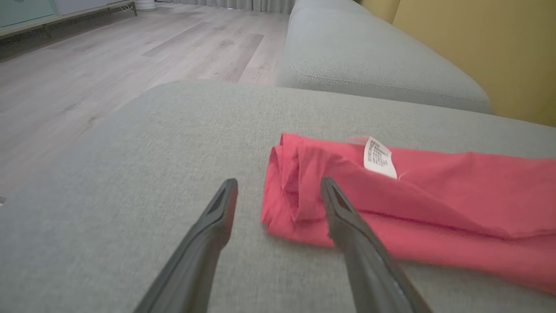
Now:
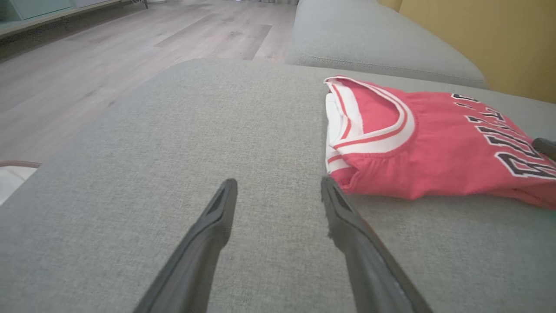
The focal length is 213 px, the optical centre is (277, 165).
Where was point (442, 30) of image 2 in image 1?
[439, 44]
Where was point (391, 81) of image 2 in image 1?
[400, 111]
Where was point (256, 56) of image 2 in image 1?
[248, 67]
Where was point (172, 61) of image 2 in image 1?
[159, 72]
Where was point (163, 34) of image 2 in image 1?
[152, 43]
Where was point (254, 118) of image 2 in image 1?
[244, 172]
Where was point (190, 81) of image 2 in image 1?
[167, 114]
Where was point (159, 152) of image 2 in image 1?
[117, 229]
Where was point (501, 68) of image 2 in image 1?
[505, 88]
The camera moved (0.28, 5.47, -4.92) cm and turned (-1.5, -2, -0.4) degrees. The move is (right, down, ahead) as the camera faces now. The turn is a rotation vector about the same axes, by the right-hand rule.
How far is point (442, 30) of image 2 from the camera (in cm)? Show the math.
Match in image 1: (439, 44)
Lens distortion: too large to triangulate
Depth ≈ 82.6 cm
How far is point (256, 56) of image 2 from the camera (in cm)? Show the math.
Match in image 1: (248, 67)
Lens distortion: small
With the camera's turn undone = (248, 67) rotated by (1.5, 2, 0.4) degrees = (256, 60)
Parallax in y = 60 − 56 = 4 px, too small to triangulate
Depth ≈ 145.0 cm
